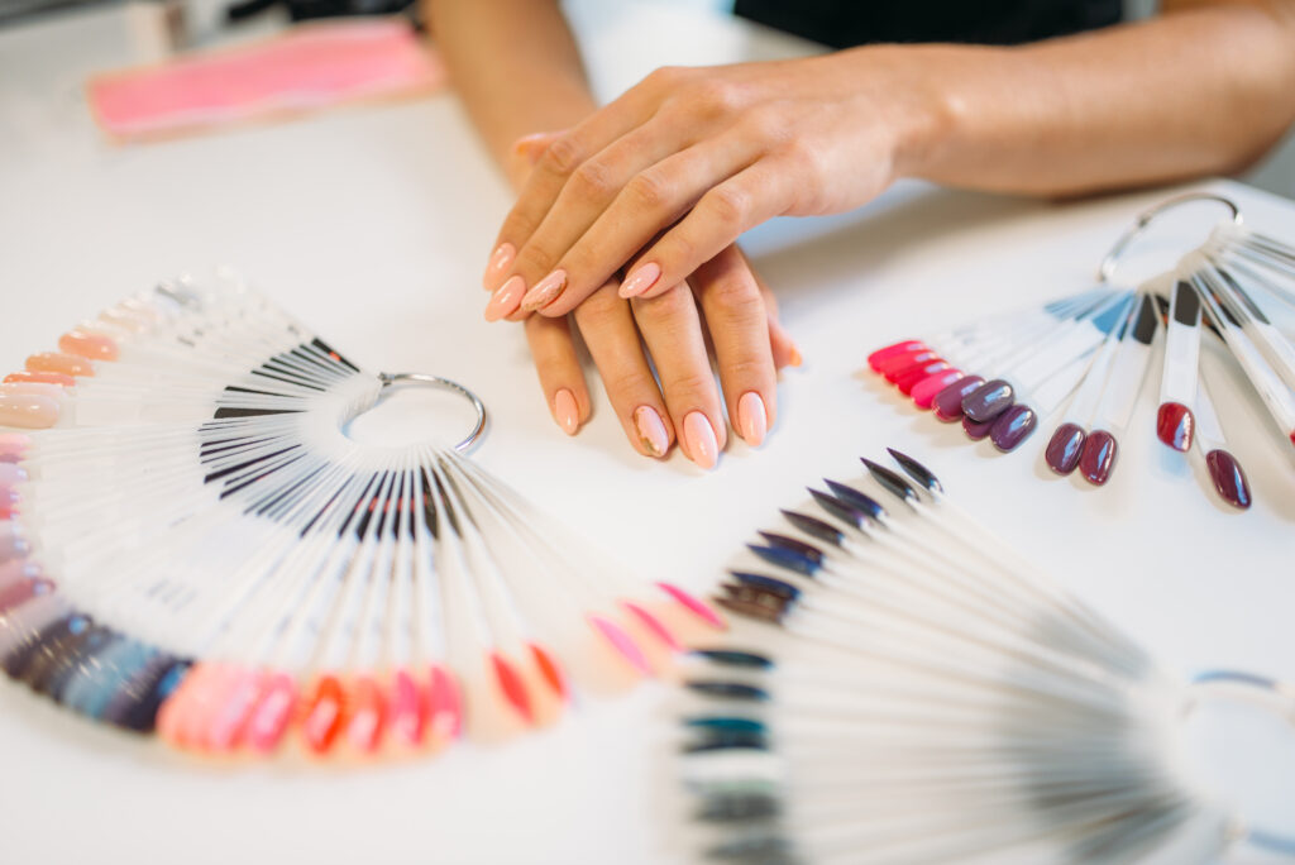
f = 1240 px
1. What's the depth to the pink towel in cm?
Its depth is about 62.0 centimeters.
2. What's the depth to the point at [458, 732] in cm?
Its depth is about 30.3 centimeters.
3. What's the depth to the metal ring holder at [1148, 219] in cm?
Its depth is about 45.7 centimeters.
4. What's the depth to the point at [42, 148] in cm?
Its depth is about 57.3 centimeters.
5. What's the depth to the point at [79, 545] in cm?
Its depth is about 34.3 centimeters.
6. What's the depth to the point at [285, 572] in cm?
Its depth is about 33.6 centimeters.
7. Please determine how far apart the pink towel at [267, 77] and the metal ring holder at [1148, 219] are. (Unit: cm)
Somewhere around 42.1 centimeters.
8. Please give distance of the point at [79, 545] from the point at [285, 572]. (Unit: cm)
It's about 6.0 centimeters.
